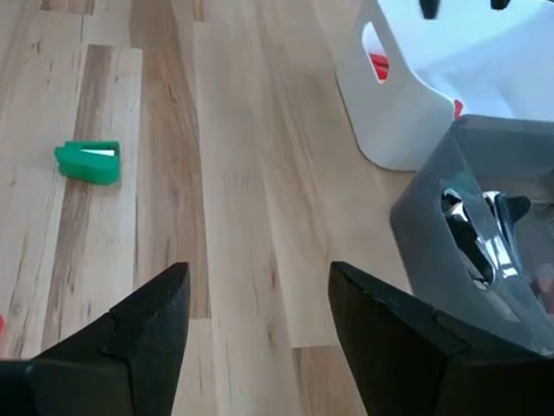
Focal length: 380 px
What does the arm have to do, in the gripper's frame, to bring its fingertips to the white bin at x=475, y=58?
22.7 centimeters to the right; 6.8 centimeters up; 29.7 centimeters forward
Please report the distance between the fingertips and the grey bin at x=478, y=256.
14.3 centimeters
